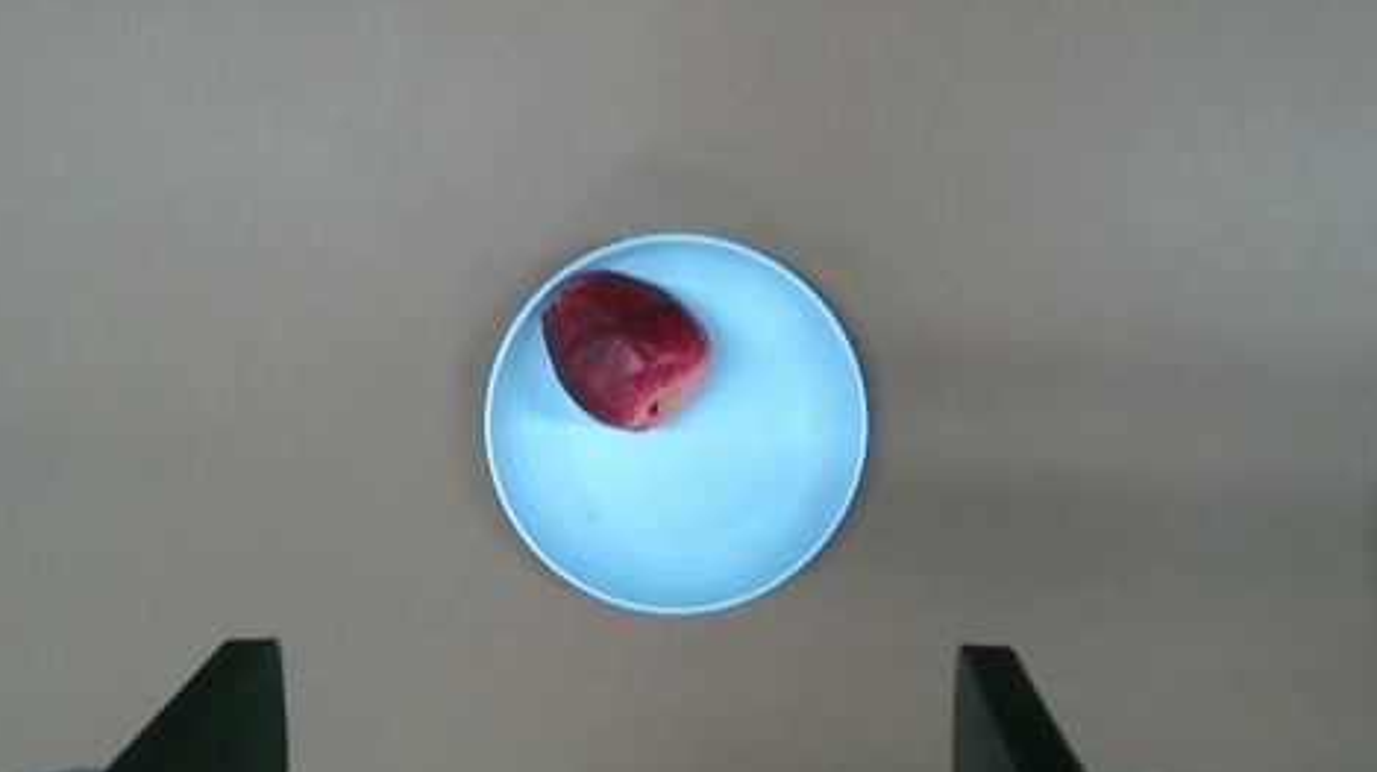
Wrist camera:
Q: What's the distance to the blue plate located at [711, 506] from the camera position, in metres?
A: The blue plate located at [711, 506] sits about 0.616 metres away.
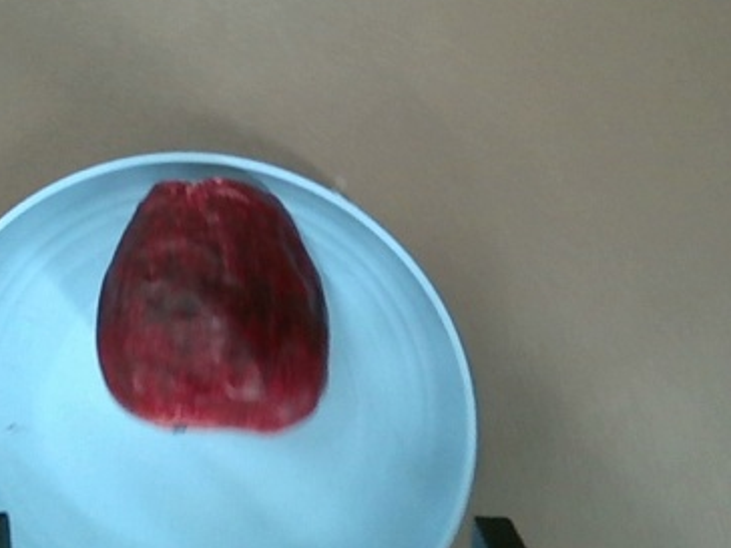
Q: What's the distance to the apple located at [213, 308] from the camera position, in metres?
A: The apple located at [213, 308] sits about 0.222 metres away.
